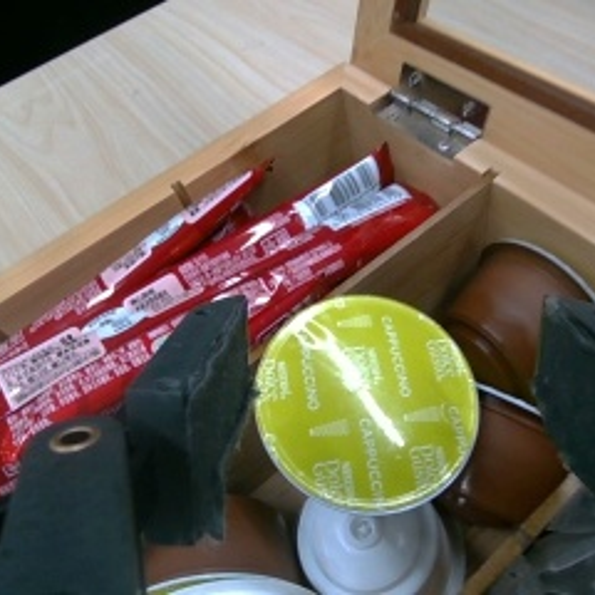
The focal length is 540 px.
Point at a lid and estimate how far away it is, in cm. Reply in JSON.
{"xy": [368, 402], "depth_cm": 12.5}
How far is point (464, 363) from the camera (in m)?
0.13
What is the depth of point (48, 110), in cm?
34.4
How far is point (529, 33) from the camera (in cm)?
32.0
